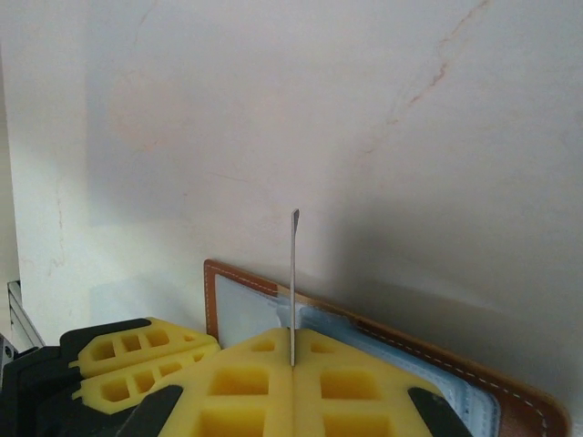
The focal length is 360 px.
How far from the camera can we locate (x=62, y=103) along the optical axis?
32.2 cm

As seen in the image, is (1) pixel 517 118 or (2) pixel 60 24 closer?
(1) pixel 517 118

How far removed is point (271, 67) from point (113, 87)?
6.12 inches

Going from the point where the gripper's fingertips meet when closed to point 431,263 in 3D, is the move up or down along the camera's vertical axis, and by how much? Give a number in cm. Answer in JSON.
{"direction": "up", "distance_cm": 1.9}

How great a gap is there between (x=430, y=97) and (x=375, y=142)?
22 mm

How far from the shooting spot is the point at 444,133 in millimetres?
105

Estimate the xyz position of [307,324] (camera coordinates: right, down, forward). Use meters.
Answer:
(0.007, 0.042, 0.143)

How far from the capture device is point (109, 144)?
0.262 meters

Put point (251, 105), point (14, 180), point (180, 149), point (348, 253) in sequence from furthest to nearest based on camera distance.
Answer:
1. point (14, 180)
2. point (180, 149)
3. point (251, 105)
4. point (348, 253)

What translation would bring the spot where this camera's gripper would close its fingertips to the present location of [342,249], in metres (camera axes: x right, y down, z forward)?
(0.019, -0.022, 0.041)

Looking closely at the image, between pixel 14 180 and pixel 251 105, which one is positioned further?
pixel 14 180

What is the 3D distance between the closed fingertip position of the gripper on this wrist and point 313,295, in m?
0.054

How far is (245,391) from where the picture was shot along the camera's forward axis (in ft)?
0.240

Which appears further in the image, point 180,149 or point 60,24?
point 60,24

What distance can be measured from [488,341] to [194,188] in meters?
0.153

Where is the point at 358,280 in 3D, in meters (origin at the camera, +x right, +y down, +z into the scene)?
(0.025, 0.023, 0.132)

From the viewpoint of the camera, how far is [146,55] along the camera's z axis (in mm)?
214

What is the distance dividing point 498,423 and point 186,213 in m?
0.168

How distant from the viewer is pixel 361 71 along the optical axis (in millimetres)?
121

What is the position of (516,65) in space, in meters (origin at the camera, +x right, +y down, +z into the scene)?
(0.059, -0.040, 0.091)

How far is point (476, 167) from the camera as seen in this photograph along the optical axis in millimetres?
101

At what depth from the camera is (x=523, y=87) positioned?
9.1 cm

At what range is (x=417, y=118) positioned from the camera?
4.34 inches

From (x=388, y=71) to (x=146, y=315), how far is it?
0.227 m

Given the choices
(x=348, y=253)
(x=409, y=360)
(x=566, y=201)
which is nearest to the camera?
(x=566, y=201)

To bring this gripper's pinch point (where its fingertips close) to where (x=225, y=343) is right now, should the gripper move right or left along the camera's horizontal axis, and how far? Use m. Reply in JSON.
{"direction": "left", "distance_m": 0.035}
